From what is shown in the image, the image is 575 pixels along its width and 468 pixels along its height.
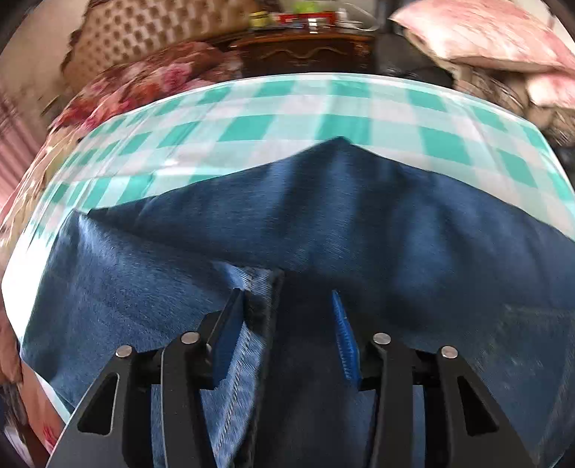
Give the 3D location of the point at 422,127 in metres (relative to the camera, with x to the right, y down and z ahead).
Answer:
(0.152, -0.122, 0.209)

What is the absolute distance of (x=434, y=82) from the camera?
367 millimetres

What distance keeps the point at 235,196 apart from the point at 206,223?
0.03m

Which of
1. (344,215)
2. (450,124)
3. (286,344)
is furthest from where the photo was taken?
(450,124)

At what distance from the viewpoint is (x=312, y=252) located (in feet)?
0.45

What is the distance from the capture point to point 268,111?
263 millimetres

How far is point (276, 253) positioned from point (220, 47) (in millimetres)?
1253

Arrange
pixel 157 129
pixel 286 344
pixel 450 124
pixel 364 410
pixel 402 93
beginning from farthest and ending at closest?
pixel 157 129, pixel 402 93, pixel 450 124, pixel 286 344, pixel 364 410

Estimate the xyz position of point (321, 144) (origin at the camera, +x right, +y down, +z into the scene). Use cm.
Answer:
(2.6, -6.7, 16.4)

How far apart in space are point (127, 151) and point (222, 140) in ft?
0.69

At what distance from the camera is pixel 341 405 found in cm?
9.1

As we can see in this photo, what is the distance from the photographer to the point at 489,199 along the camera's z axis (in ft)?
0.38

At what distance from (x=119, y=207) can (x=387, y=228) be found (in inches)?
9.84

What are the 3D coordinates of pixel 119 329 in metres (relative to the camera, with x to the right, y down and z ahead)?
(-0.129, 0.072, 0.130)

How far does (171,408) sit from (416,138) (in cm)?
27.2

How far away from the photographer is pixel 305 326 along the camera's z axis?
11.8 centimetres

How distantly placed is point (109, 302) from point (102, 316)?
0.056ft

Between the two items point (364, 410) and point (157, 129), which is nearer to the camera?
point (364, 410)

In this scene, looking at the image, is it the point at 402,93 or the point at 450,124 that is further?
the point at 402,93

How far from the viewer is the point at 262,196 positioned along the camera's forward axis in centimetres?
16.1

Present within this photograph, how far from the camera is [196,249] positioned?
156mm

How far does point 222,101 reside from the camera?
0.31 m

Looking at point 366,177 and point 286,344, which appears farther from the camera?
point 366,177
